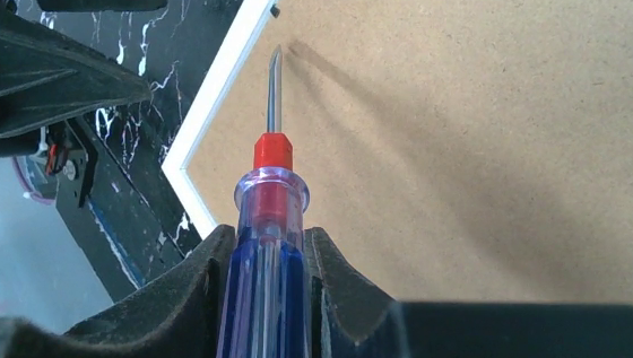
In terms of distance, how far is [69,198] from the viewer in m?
0.476

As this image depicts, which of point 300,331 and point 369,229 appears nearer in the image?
point 300,331

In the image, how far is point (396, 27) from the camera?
7.82 inches

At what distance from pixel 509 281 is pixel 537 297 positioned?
1.1 cm

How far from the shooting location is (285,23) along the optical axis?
23.8 cm

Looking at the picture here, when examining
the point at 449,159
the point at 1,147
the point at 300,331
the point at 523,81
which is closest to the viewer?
the point at 300,331

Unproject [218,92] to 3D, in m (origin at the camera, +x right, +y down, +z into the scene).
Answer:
(-0.055, -0.049, 0.274)

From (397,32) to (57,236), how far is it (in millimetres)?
466

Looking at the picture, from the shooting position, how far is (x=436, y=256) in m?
0.202

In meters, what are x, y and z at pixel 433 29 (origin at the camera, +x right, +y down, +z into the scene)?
(0.044, -0.057, 0.189)

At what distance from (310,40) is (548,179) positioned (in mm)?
120

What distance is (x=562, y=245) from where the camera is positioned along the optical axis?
0.555 ft

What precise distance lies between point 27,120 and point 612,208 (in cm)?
24.9

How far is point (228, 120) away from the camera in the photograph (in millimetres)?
277

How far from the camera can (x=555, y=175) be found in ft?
0.549

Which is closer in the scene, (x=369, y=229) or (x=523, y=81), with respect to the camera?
(x=523, y=81)

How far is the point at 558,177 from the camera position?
167 millimetres

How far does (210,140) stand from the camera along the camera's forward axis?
291mm

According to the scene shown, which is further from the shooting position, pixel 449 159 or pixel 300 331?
pixel 449 159

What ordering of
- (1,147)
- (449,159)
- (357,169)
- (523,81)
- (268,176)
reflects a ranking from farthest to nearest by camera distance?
(1,147) > (357,169) > (449,159) > (523,81) > (268,176)

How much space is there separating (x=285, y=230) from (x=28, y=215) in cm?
55.5

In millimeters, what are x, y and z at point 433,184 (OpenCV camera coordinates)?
(46, 2, 198)
